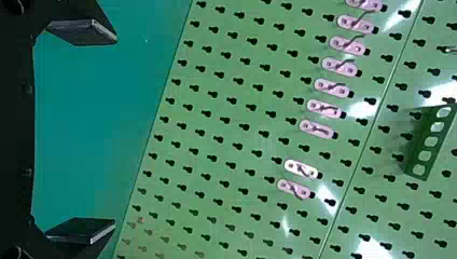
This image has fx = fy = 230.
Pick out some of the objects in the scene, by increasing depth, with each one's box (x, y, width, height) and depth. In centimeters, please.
- pink metal hook plate: [337, 15, 38, 20]; 63.9 cm
- pink metal hook plate: [322, 57, 36, 21]; 64.2 cm
- pink metal hook plate: [330, 37, 36, 19]; 64.4 cm
- green perforated pegboard: [322, 0, 135, 259]; 64.4 cm
- pink metal hook plate: [315, 79, 35, 19]; 64.9 cm
- pink metal hook plate: [307, 99, 36, 20]; 65.6 cm
- pink metal hook plate: [300, 120, 35, 19]; 65.8 cm
- pink metal hook plate: [285, 160, 34, 19]; 67.6 cm
- pink metal hook plate: [277, 179, 34, 21]; 67.6 cm
- green perforated pegboard: [115, 0, 328, 259]; 68.3 cm

